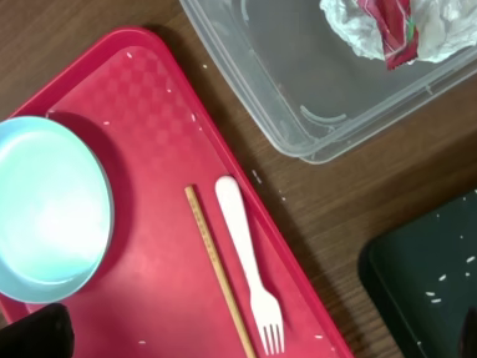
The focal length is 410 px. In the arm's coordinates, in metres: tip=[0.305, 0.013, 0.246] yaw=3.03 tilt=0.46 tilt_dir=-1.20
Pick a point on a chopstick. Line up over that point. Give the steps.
Chopstick: pixel (189, 188)
Where the gripper would land: (334, 210)
Gap right in the image ≈ -0.131 m
Gap up in the image ≈ 0.016 m
Image right, in the arm's axes = (cos(yaw), sin(yaw)) = (cos(3.03), sin(3.03)) = (-0.994, 0.111)
Image up, in the arm's axes = (-sin(yaw), cos(yaw)) = (-0.111, -0.994)
Move = gap right × image right + gap up × image up = -0.131 × (-0.994, 0.111) + 0.016 × (-0.111, -0.994) = (0.128, -0.030) m
Goal = tip + move = (0.305, 0.013) + (0.128, -0.030) = (0.433, -0.017) m
Distance to move = √(0.128² + (-0.030)²) = 0.131 m
Lined up to begin with (within 0.02 m)? 0.131 ≥ 0.02, so no
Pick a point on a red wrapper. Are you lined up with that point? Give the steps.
Red wrapper: pixel (381, 6)
Where the gripper would land: (334, 210)
Gap right in the image ≈ 0.035 m
Gap up in the image ≈ 0.154 m
Image right, in the arm's axes = (cos(yaw), sin(yaw)) = (cos(3.03), sin(3.03)) = (-0.994, 0.111)
Image up, in the arm's axes = (-sin(yaw), cos(yaw)) = (-0.111, -0.994)
Move = gap right × image right + gap up × image up = 0.035 × (-0.994, 0.111) + 0.154 × (-0.111, -0.994) = (-0.052, -0.149) m
Goal = tip + move = (0.305, 0.013) + (-0.052, -0.149) = (0.253, -0.136) m
Distance to move = √((-0.052)² + (-0.149)²) = 0.158 m
Lined up (within 0.02 m)? 0.158 ≥ 0.02, so no
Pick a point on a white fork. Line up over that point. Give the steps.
White fork: pixel (264, 306)
Where the gripper would land: (334, 210)
Gap right in the image ≈ -0.059 m
Gap up in the image ≈ -0.086 m
Image right, in the arm's axes = (cos(yaw), sin(yaw)) = (cos(3.03), sin(3.03)) = (-0.994, 0.111)
Image up, in the arm's axes = (-sin(yaw), cos(yaw)) = (-0.111, -0.994)
Move = gap right × image right + gap up × image up = -0.059 × (-0.994, 0.111) + (-0.086) × (-0.111, -0.994) = (0.068, 0.079) m
Goal = tip + move = (0.305, 0.013) + (0.068, 0.079) = (0.373, 0.092) m
Distance to move = √(0.068² + 0.079²) = 0.104 m
Lined up to begin with (within 0.02 m)? 0.104 ≥ 0.02, so no
